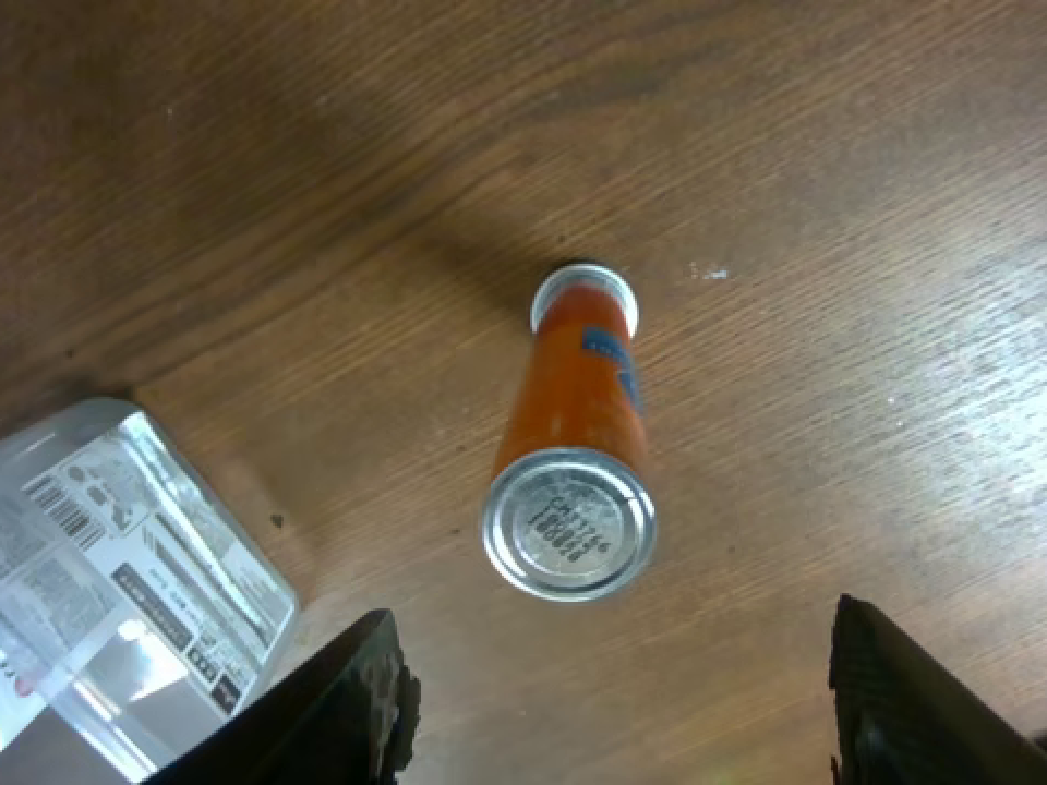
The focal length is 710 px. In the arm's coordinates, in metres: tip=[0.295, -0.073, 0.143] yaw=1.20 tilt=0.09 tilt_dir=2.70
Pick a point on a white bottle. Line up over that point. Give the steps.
White bottle: pixel (94, 596)
Where the gripper would land: (588, 575)
Offset right in the picture ≈ -0.133 m
Offset up in the picture ≈ -0.053 m
Picture right, in the arm's axes = (cos(yaw), sin(yaw)) = (cos(1.20), sin(1.20)) = (0.362, 0.932)
Picture up, in the arm's axes = (-sin(yaw), cos(yaw)) = (-0.932, 0.362)
Move = offset right × picture right + offset up × picture up = -0.133 × (0.362, 0.932) + (-0.053) × (-0.932, 0.362) = (0.001, -0.143) m
Goal = tip + move = (0.295, -0.073) + (0.001, -0.143) = (0.296, -0.216) m
Length of the move = √(0.001² + (-0.143)²) = 0.143 m
Lined up already (within 0.02 m)? 0.143 ≥ 0.02, so no
